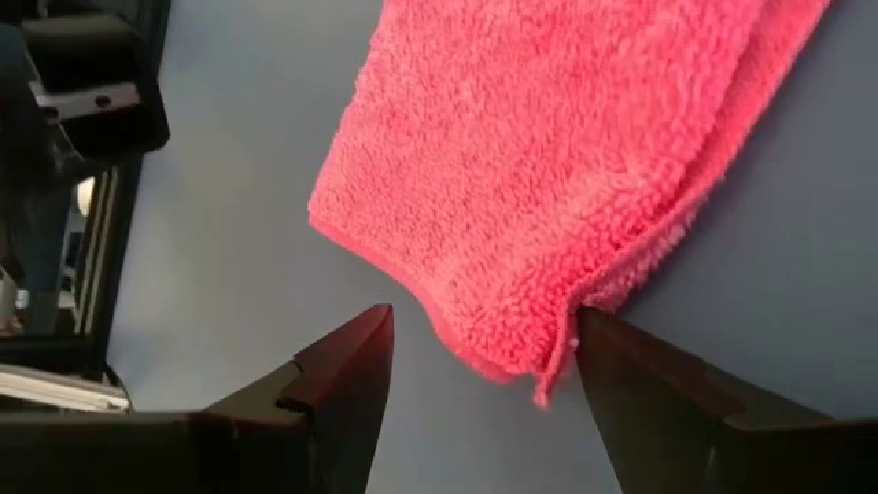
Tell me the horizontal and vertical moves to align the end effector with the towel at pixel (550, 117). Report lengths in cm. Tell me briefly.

Needs 2.0cm right and 4.7cm up to point at the towel.

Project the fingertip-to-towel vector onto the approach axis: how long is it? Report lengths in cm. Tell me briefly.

Looks like 3.2cm.

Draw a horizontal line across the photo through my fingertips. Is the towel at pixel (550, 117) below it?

No.

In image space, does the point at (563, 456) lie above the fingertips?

No.

